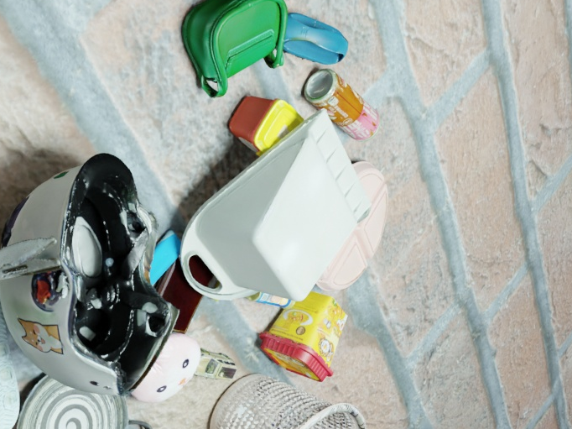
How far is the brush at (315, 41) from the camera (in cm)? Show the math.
Edges: (285, 30), (346, 53)
Actual span across the view ≈ 9.1 cm
Span in the image = √((346 - 285)² + (53 - 30)²) = 65 px
Focal length ≈ 770 px
Depth = focal length · actual span / span in the image = 770 · 9.1 / 65 = 107.8 cm
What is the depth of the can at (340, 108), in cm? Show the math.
Edges: (308, 76), (375, 132)
Actual span across the view ≈ 13.4 cm
Span in the image = √((375 - 308)² + (132 - 76)²) = 87 px
Depth = focal length · actual span / span in the image = 770 · 13.4 / 87 = 118.6 cm
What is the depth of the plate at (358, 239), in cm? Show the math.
Edges: (371, 163), (332, 293)
Actual span across the view ≈ 23.0 cm
Span in the image = √((371 - 332)² + (293 - 163)²) = 136 px
Depth = focal length · actual span / span in the image = 770 · 23.0 / 136 = 130.2 cm
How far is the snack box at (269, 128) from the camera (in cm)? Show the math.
Edges: (239, 140), (285, 101)
Actual span across the view ≈ 8.5 cm
Span in the image = √((285 - 239)² + (140 - 101)²) = 60 px
Depth = focal length · actual span / span in the image = 770 · 8.5 / 60 = 109.1 cm
